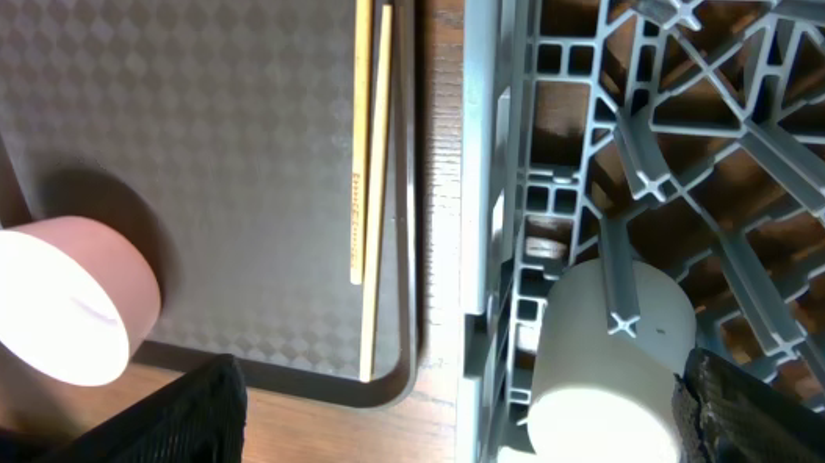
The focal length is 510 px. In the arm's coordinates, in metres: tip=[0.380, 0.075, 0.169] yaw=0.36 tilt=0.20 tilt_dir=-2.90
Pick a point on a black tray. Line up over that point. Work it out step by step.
Black tray: at (155, 43)
Going straight down, the gripper lands at: (513, 183)
Offset right in the image ≈ -0.206 m
Offset up in the image ≈ 0.044 m
Image right, in the arm's axes = (cos(yaw), sin(yaw)) = (cos(0.36), sin(0.36)) = (0.936, 0.352)
Image up, in the arm's axes = (-sin(yaw), cos(yaw)) = (-0.352, 0.936)
Move = offset right × image right + offset up × image up = -0.206 × (0.936, 0.352) + 0.044 × (-0.352, 0.936) = (-0.208, -0.031) m
New position = tip + move = (0.380, 0.075) + (-0.208, -0.031) = (0.172, 0.044) m
Distance to move = √((-0.208)² + (-0.031)²) = 0.210 m
Lined up already (within 0.02 m)? 0.210 ≥ 0.02, so no
